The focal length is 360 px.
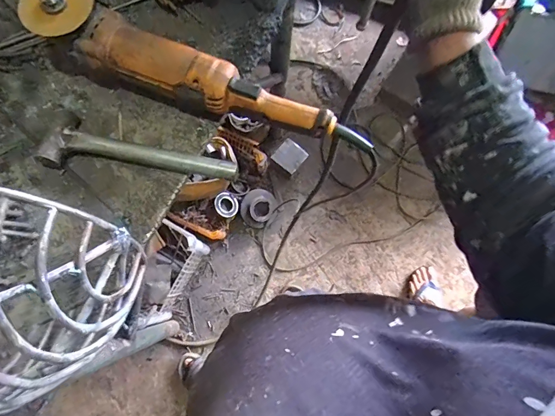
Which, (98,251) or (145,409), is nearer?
(98,251)

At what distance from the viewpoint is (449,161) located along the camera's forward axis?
352 millimetres

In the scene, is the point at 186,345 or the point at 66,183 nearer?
the point at 66,183

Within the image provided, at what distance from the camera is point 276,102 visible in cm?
42.5

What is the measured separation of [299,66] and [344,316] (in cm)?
131.8

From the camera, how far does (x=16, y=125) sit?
1.524 ft

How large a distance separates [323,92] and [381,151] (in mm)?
328

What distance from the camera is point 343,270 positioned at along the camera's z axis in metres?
1.311

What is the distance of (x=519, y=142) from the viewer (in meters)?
0.322

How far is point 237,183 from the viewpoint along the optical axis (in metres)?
1.307

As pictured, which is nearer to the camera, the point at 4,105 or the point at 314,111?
the point at 314,111

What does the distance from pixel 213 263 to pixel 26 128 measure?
0.888m

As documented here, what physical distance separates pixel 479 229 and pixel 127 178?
39.6cm

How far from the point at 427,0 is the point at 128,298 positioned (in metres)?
0.346

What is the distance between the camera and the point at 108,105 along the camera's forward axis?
0.470 meters

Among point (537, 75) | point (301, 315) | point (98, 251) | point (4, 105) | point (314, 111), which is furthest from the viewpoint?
point (537, 75)

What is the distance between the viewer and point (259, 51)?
0.472 meters

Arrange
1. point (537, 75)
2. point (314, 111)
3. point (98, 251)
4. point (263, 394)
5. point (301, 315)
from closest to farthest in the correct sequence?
point (98, 251) < point (263, 394) < point (301, 315) < point (314, 111) < point (537, 75)

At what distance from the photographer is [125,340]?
0.777 metres

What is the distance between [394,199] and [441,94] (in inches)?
41.05

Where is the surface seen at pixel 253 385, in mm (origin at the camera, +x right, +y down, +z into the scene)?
(-20, 139, 283)

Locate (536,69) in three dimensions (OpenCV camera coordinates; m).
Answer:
(0.765, -0.411, 1.119)

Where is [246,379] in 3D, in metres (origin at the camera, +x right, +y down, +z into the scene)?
(-0.025, 0.138, 0.290)
